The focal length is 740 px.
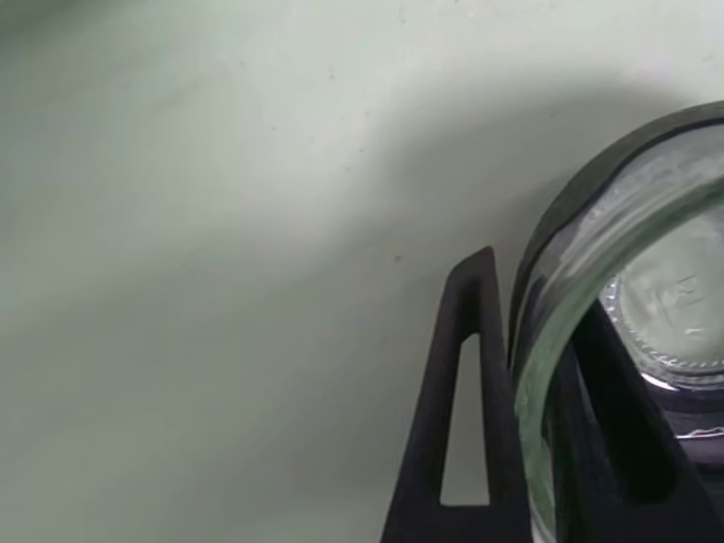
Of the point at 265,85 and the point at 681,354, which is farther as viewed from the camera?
the point at 265,85

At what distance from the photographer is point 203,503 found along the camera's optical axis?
14.7 centimetres

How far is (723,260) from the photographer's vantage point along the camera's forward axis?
0.374ft

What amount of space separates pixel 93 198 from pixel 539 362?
94 mm

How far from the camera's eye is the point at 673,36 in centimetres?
13.0

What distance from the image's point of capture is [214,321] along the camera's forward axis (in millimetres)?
142

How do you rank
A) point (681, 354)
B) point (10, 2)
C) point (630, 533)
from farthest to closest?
point (10, 2) → point (681, 354) → point (630, 533)

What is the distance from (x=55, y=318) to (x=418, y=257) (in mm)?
69

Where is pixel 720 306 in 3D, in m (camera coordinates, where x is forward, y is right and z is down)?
(0.114, 0.059, 0.006)

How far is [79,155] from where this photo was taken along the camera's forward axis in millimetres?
141

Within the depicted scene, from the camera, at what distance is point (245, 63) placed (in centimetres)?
13.7

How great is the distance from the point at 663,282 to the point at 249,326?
2.97 inches

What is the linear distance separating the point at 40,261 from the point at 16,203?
1.1 cm

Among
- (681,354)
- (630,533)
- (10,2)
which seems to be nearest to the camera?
(630,533)

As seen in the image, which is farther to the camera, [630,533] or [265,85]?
[265,85]

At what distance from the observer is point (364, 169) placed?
0.14 m

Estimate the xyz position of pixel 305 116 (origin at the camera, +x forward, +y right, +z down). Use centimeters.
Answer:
(13.7, -1.0, -2.8)

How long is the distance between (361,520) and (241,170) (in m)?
0.07

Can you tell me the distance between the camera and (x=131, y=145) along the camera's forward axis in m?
0.14

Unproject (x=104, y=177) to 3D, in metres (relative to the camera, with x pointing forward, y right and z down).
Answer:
(0.141, -0.046, -0.017)

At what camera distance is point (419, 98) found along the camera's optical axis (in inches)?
5.31

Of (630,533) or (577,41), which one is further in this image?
(577,41)

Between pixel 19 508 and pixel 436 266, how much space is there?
0.308ft
